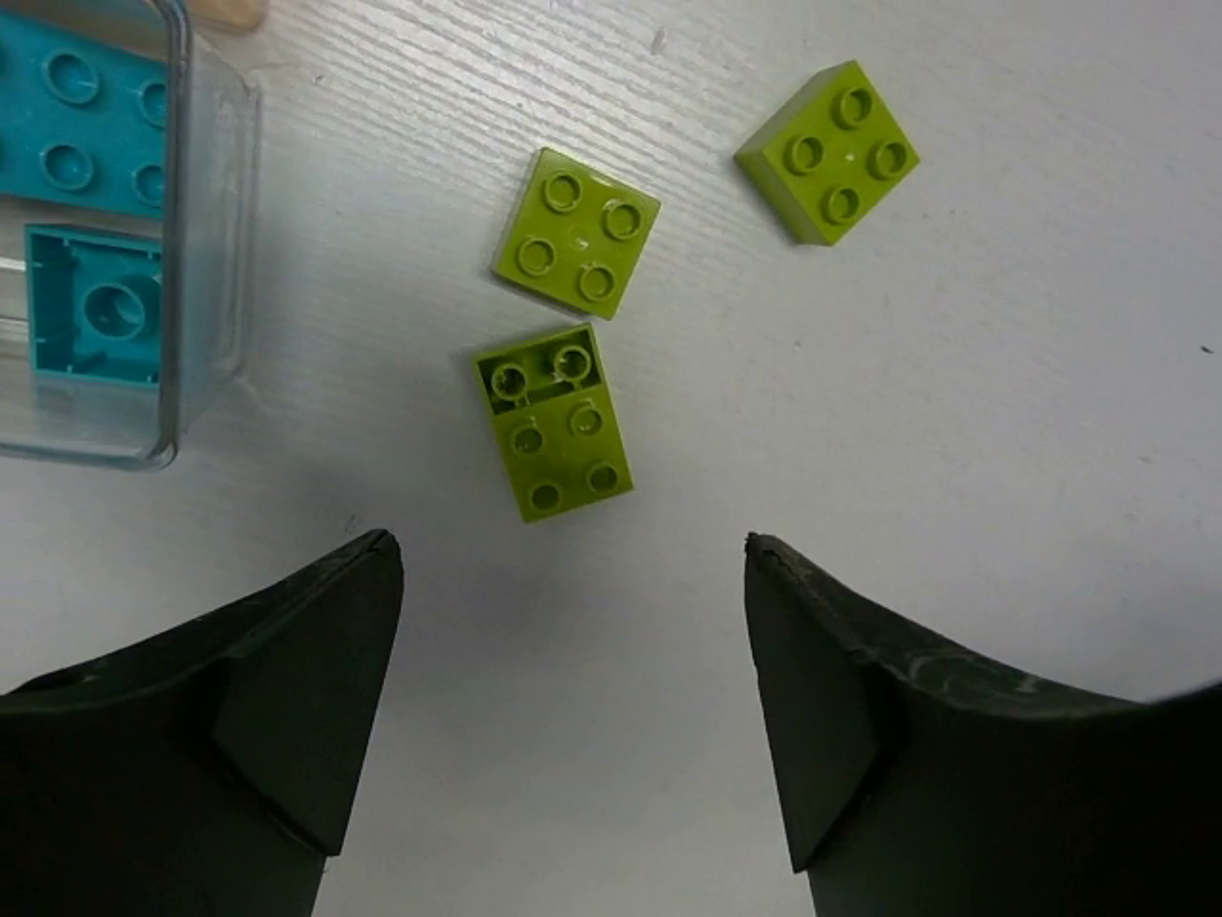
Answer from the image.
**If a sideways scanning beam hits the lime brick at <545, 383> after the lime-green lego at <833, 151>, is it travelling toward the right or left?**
left

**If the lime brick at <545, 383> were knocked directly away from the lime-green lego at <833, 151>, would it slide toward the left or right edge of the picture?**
left

